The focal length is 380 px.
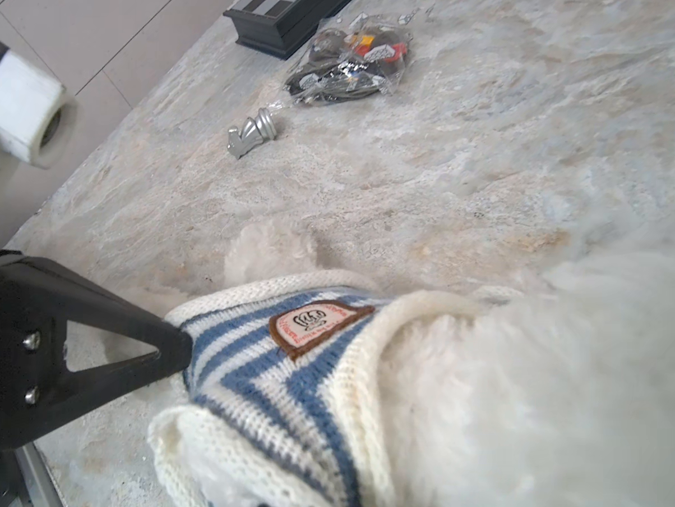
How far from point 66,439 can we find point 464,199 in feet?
1.134

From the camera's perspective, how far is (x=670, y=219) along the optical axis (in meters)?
0.238

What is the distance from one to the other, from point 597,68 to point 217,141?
33.5 cm

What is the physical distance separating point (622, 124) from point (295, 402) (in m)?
0.288

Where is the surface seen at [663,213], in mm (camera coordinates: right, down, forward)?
(174, -19, 241)

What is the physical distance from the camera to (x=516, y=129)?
0.997 ft

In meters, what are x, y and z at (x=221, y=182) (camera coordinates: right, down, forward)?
(-0.120, -0.066, 0.377)

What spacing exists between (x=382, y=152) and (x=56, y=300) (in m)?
0.264

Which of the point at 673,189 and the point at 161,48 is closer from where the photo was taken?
the point at 673,189

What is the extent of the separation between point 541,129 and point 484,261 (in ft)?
0.355

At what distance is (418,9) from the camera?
433 millimetres

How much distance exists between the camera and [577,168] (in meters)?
0.272

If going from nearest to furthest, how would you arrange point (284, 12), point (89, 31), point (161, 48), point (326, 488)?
point (326, 488), point (284, 12), point (89, 31), point (161, 48)

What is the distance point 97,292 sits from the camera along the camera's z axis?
0.148 metres

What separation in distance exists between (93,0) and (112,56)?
0.067 metres

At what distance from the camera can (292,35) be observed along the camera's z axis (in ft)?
1.519

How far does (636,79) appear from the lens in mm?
298

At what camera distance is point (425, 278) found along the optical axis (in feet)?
0.837

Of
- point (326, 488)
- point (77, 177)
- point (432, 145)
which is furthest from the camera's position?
point (77, 177)

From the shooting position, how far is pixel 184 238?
349 mm

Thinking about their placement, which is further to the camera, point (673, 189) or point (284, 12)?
point (284, 12)

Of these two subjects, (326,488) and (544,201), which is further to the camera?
(544,201)

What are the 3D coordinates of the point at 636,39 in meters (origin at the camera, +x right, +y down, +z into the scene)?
(0.205, -0.139, 0.319)
